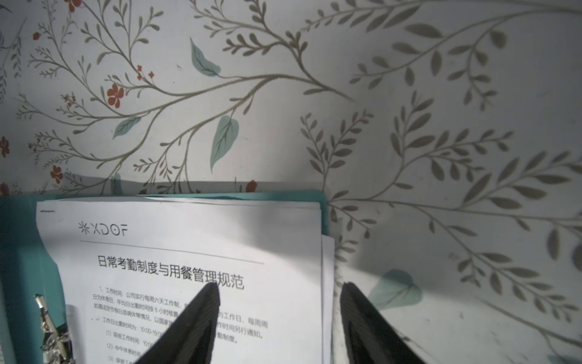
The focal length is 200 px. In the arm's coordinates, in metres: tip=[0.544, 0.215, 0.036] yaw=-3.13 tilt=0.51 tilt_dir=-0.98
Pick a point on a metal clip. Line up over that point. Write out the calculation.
Metal clip: pixel (57, 348)
Spot straight below the gripper: (289, 272)
Offset right in the image ~ -0.188 m
Offset up in the image ~ -0.079 m
Image right, in the arm's axes = (cos(yaw), sin(yaw)) = (cos(-3.13), sin(-3.13)) = (-1.000, -0.012)
Image up, in the arm's axes = (-sin(yaw), cos(yaw)) = (0.012, -1.000)
Move = offset right * image right + offset up * image up = -0.188 * (-1.000, -0.012) + (-0.079) * (0.012, -1.000) = (0.187, 0.081) m
Target = tip + move = (0.544, 0.215) + (0.187, 0.081) = (0.731, 0.296) m
Length of the move = sqrt(0.187**2 + 0.081**2) = 0.204 m
Lined up to begin with (within 0.02 m)? 0.204 >= 0.02, so no
